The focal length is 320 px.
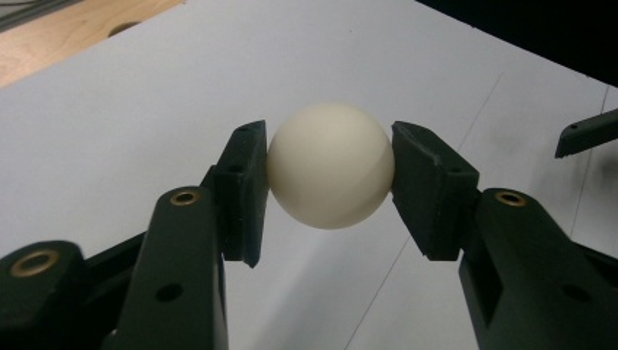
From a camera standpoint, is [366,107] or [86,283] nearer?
[86,283]

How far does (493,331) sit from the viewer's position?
0.064 m

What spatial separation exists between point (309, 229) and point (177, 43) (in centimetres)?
21.6

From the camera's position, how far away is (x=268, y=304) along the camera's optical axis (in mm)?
172

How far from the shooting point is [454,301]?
184mm

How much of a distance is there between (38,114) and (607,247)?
412 mm

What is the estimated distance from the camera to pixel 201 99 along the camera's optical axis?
0.250 m

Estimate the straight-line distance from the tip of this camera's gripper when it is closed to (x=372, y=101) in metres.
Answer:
0.181

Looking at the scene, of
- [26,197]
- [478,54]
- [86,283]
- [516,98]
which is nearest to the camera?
[86,283]

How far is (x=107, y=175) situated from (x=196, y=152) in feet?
0.188

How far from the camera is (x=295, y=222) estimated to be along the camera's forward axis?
0.657 feet

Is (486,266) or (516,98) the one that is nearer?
(486,266)

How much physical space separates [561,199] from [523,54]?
0.614 ft

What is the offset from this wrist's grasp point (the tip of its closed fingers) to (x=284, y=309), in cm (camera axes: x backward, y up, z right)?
(-6.3, -7.8, -1.8)

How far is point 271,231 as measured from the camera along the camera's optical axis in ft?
0.640

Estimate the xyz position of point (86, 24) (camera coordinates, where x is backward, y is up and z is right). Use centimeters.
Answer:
(-32.3, 15.6, -22.9)

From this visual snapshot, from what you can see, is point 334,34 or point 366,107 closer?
point 366,107

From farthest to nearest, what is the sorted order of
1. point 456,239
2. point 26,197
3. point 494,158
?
1. point 494,158
2. point 26,197
3. point 456,239

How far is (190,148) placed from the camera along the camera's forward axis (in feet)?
0.732

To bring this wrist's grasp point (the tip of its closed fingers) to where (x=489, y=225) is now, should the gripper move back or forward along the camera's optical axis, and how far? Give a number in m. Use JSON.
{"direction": "back", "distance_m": 0.037}

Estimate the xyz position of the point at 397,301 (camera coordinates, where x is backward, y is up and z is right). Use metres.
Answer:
(-0.180, -0.072, 0.051)

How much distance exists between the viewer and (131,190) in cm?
20.1

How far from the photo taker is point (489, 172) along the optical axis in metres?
0.242

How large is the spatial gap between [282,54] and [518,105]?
0.224m

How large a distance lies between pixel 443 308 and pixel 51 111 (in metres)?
0.297

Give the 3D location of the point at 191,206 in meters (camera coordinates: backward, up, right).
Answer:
(-0.074, -0.007, -0.027)

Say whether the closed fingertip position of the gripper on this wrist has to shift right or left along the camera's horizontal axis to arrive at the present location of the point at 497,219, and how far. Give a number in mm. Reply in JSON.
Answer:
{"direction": "right", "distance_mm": 37}
